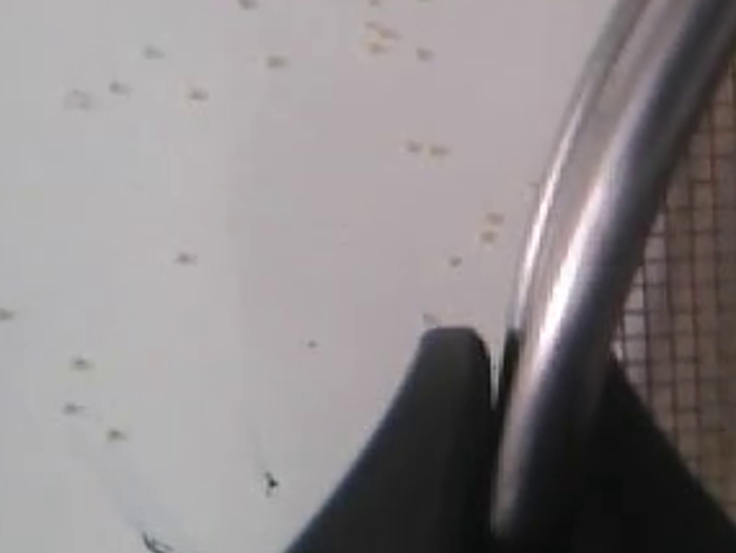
Guess how far pixel (479, 383) is from the lens. Roughly is fine. Tell me briefly. Answer: About 105 millimetres.
Where along the depth axis is pixel (300, 189), counting from the camera? Roughly is fine. Tell me briefly. Answer: Maybe 184 millimetres.
How far away from the viewer does pixel (285, 270) sit? Roughly is fine. Tell me briefly. Answer: It's 186 millimetres away.
What's the depth to pixel (9, 50)? Roughly is fine. Tell me briefly. Answer: Around 182 millimetres.
i need the depth for pixel (96, 479)
Roughly is fine. Tell me briefly. Answer: 195 millimetres from the camera.
Does pixel (187, 239) fall at a range of less than 80 millimetres from the camera? Yes or no? Answer: No.
Need depth of pixel (27, 391) from the camera. Roughly is fine. Tell me briefly. Answer: It's 193 millimetres away.
